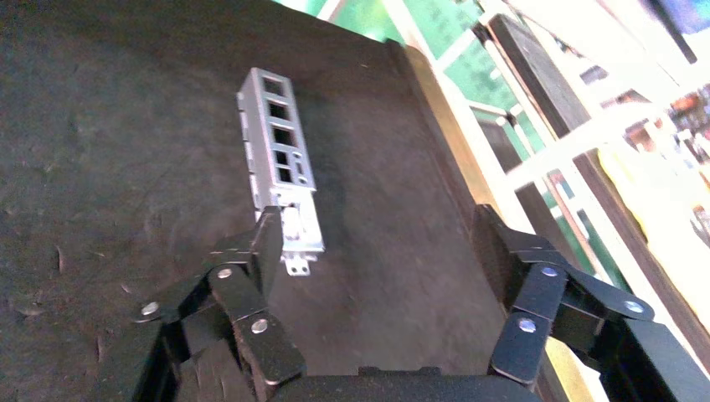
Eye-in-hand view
The camera is separated from the point at x=683, y=358 by 80 mm.
The image puts the point at x=626, y=300 at a depth of 99 mm.
Relative to the camera, the point at x=513, y=358 sits at a depth of 78 mm.
The camera is separated from the point at x=522, y=349 by 80 mm.
